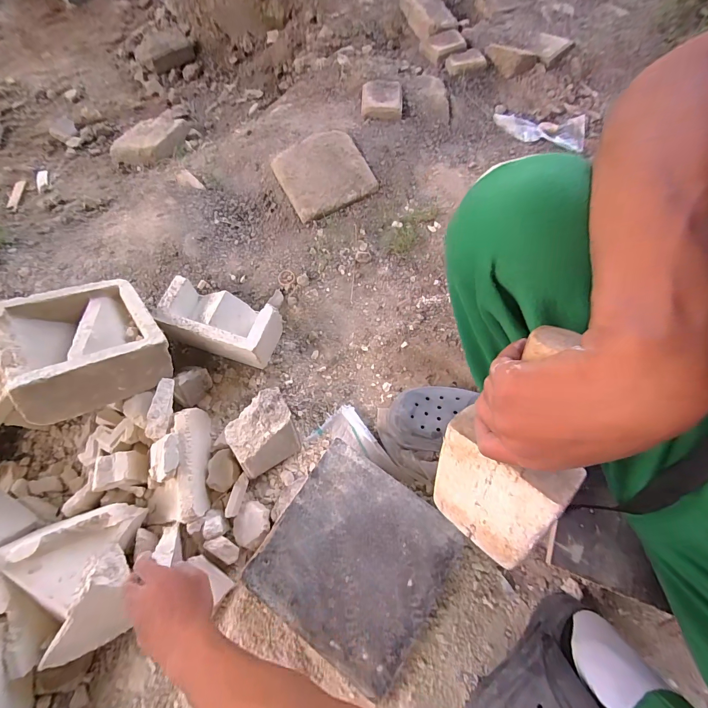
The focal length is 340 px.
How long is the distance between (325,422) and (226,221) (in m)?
0.538

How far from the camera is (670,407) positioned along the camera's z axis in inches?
6.32

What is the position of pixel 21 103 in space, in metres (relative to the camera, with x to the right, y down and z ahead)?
(-1.180, -0.891, 1.217)

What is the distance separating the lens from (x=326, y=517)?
518 millimetres

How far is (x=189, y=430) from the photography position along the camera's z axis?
1.824 ft

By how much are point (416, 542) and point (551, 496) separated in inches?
12.08

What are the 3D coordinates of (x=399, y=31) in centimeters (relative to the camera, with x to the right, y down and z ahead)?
(14.2, -100.9, 107.3)

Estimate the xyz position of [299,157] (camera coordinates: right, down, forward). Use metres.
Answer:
(-0.126, -0.451, 0.787)

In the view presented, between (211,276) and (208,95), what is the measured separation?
930mm

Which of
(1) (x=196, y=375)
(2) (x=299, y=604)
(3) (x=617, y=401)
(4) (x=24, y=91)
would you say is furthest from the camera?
(4) (x=24, y=91)

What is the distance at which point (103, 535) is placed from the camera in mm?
495

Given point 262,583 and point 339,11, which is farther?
point 339,11

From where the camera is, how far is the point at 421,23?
99.8 centimetres

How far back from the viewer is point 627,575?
17.77 inches

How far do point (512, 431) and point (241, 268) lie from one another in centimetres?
68.3

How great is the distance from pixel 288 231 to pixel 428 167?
37.2cm

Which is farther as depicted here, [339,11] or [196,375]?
[339,11]

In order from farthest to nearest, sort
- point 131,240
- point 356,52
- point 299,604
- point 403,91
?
point 356,52, point 403,91, point 131,240, point 299,604

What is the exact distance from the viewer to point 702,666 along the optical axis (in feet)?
1.068

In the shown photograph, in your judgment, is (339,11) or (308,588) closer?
(308,588)

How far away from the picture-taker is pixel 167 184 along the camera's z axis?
0.865m

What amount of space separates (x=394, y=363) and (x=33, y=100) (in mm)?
1628

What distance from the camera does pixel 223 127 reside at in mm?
1140
